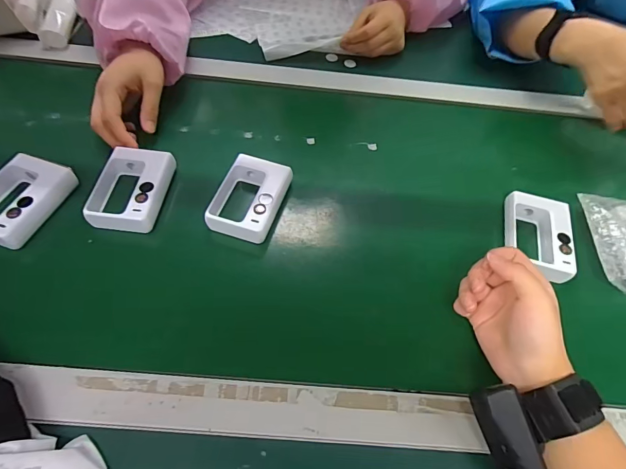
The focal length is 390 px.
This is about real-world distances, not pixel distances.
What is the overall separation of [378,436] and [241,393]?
4.64 inches

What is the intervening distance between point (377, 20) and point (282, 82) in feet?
0.524

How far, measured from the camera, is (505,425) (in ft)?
0.915

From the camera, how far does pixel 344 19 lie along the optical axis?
64.4 cm

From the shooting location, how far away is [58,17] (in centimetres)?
55.2

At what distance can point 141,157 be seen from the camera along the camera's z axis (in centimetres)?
42.6

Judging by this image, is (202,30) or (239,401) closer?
(239,401)

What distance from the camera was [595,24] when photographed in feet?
1.518

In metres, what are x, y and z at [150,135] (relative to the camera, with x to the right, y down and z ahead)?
(-0.196, -0.119, 0.473)

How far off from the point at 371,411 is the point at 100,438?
0.692 feet

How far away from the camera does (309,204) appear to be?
44.3 centimetres

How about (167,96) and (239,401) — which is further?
(167,96)

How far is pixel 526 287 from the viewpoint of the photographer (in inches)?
11.92

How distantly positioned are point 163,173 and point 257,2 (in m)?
0.399

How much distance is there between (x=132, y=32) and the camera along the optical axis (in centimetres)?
44.9

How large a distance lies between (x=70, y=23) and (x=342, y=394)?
0.623 metres

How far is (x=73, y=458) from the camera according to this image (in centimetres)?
27.9

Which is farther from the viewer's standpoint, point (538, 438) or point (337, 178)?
point (337, 178)

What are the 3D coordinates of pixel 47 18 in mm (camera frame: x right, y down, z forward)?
(-370, -302, 550)

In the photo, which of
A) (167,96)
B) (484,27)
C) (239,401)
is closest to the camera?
(239,401)

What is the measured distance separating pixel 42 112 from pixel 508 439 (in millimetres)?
626

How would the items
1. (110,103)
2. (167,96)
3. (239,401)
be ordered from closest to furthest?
(239,401), (110,103), (167,96)

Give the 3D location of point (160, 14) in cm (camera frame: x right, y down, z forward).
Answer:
(-19.2, -27.7, 49.3)
